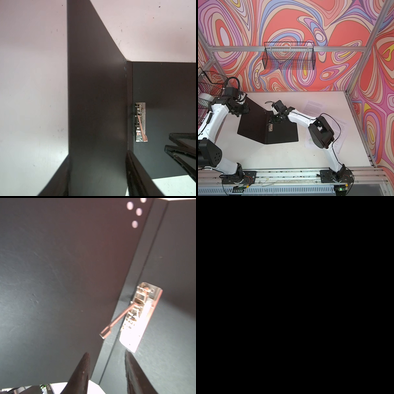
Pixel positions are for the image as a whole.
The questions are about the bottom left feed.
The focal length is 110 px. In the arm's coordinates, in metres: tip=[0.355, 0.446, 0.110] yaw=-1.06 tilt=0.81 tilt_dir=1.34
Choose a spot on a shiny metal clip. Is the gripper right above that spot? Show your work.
Shiny metal clip: at (138, 316)
Spot straight below the gripper: (140, 334)
Offset right in the image ≈ -0.003 m
Offset up in the image ≈ 0.023 m
Image right, in the arm's axes = (cos(yaw), sin(yaw)) = (cos(-1.06), sin(-1.06)) = (0.489, -0.872)
Image up, in the arm's axes = (-sin(yaw), cos(yaw)) = (0.872, 0.489)
Move = offset right × image right + offset up × image up = -0.003 × (0.489, -0.872) + 0.023 × (0.872, 0.489) = (0.019, 0.014) m
Goal = tip + move = (0.355, 0.446) + (0.019, 0.014) = (0.374, 0.460) m
Length of the move = √(0.019² + 0.014²) = 0.024 m
Lined up (within 0.02 m)? 0.024 ≥ 0.02, so no
